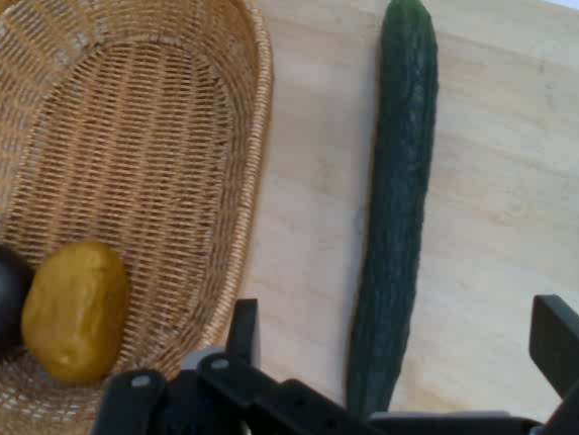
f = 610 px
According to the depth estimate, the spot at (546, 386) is 360 mm from the camera.
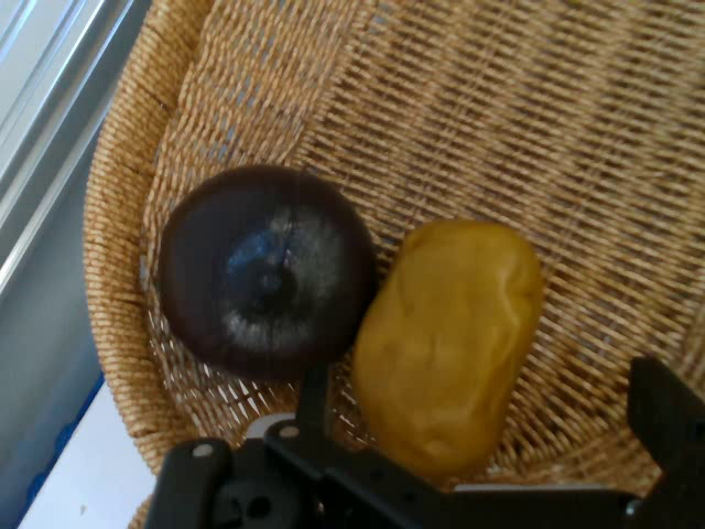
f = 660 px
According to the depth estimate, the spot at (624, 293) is 253 mm from the camera.
